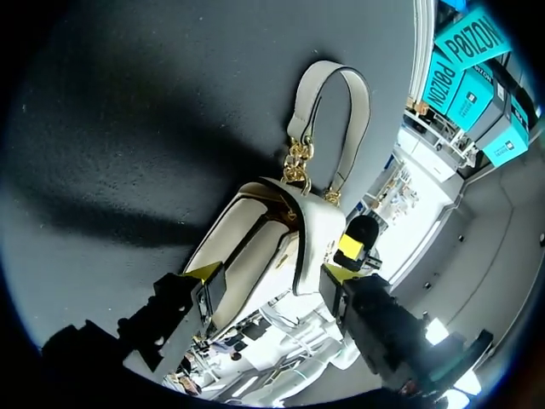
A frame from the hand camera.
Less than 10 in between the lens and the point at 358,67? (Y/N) Y.
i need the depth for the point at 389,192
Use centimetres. Roughly 456.4 cm from the viewpoint.
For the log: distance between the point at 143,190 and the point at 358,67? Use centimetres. Looks like 17.7 cm.
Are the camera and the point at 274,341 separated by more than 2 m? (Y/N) Y.
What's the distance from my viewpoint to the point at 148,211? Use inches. Approximately 3.1 in.
